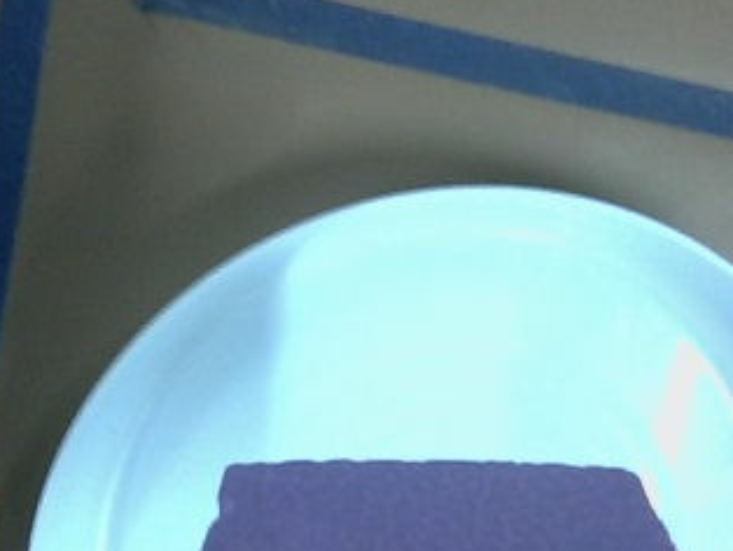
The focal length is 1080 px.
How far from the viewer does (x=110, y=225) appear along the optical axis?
0.23m

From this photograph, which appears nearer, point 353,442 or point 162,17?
point 162,17

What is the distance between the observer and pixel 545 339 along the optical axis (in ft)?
0.80

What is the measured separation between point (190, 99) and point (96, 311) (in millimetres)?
50

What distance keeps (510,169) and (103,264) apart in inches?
3.56

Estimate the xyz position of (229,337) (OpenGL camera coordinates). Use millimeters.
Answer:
(-30, -13, -233)

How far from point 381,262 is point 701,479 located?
94 millimetres

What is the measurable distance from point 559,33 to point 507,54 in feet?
0.04

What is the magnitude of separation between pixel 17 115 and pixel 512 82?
104mm

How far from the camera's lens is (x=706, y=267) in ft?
0.77

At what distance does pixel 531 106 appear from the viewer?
0.24 m

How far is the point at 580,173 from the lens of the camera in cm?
24.0

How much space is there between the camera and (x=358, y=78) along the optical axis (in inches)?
9.03

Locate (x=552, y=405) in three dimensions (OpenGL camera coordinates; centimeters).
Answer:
(4.3, -3.0, -24.8)

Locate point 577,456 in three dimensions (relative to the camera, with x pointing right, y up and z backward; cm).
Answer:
(4.9, -4.2, -25.2)

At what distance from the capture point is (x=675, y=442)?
25.3cm

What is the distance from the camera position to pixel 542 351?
245 mm

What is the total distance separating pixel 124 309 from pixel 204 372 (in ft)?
0.07

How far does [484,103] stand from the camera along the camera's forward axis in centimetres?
23.4

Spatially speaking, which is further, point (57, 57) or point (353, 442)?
point (353, 442)
